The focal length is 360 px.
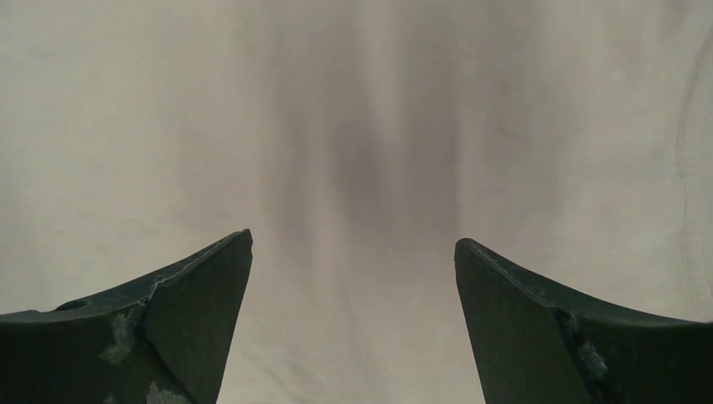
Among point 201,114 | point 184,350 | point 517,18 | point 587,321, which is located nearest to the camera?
point 587,321

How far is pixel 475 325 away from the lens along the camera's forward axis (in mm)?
124

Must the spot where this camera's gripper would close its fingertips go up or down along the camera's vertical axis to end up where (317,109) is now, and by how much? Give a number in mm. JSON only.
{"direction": "up", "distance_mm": 66}

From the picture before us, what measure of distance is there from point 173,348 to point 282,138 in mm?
131

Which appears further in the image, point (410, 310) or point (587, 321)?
point (410, 310)

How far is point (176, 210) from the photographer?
0.219 meters

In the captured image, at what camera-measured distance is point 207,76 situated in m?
0.199

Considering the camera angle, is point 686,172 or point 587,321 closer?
point 587,321

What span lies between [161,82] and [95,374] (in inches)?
7.26

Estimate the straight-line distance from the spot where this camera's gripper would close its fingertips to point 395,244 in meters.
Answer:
0.056

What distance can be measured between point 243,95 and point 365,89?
6.7 cm

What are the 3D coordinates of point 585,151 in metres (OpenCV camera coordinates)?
(0.109, -0.025, 0.174)

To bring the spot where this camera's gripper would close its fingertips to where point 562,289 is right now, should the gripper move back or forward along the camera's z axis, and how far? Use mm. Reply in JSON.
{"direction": "back", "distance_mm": 58}

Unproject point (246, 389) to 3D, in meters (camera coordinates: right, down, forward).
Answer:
(-0.073, 0.122, 0.236)

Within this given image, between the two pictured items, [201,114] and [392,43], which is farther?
[201,114]

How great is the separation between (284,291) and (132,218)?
107 millimetres

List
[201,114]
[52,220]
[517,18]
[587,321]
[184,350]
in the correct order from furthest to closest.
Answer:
[52,220], [201,114], [517,18], [184,350], [587,321]

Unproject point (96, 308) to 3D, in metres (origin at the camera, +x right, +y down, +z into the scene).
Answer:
(-0.053, 0.021, 0.072)

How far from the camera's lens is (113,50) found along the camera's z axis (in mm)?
205

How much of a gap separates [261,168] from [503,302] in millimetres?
148

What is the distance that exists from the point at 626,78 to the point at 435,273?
12.9 cm

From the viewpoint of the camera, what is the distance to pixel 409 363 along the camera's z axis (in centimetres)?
21.3

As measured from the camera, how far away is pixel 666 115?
0.165 metres

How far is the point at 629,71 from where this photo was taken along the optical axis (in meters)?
0.164

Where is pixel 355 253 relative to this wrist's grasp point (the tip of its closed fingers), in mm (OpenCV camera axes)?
(1, 11, 55)

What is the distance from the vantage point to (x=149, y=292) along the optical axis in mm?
85

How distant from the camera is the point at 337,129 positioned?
192 millimetres
